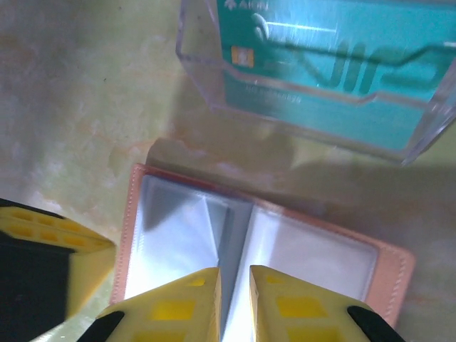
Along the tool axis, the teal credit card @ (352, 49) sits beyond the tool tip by 3.9 centimeters.
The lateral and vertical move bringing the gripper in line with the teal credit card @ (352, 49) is 4.2 centimeters to the right and 7.0 centimeters up.
